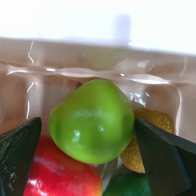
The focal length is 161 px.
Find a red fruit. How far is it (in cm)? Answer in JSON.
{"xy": [63, 175], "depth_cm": 14.5}
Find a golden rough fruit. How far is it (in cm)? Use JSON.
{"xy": [133, 157], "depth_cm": 16.0}
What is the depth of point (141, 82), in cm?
17.9
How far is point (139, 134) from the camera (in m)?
0.133
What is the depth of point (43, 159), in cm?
14.4
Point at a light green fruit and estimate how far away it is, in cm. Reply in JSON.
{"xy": [92, 120], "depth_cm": 12.4}
